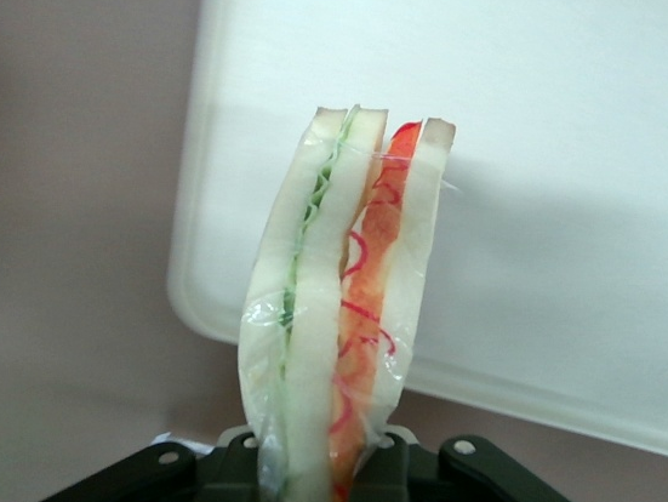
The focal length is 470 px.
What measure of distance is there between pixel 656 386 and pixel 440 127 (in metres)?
0.27

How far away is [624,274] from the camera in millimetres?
265

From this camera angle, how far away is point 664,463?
30.8cm

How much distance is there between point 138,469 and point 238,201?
18.9 centimetres

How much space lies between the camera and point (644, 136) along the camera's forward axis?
23.9 centimetres

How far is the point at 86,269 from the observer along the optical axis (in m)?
0.31

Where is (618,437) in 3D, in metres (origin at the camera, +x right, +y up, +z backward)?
(0.191, -0.125, -0.304)

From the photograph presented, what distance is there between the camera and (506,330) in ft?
0.94

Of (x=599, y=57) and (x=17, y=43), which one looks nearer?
(x=599, y=57)

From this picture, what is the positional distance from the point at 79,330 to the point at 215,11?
22.6 cm

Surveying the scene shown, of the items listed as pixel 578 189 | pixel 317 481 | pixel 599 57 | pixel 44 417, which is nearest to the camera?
pixel 317 481

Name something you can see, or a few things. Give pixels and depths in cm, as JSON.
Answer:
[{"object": "sandwich", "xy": [335, 334], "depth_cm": 10.5}]

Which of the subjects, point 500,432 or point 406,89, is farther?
point 500,432

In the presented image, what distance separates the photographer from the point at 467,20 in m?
0.23

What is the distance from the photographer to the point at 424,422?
0.32m

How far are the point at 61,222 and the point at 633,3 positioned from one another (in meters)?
0.34

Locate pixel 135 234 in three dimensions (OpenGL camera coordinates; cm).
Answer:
(-12.3, 1.0, -29.7)

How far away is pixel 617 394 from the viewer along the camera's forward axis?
0.29 metres
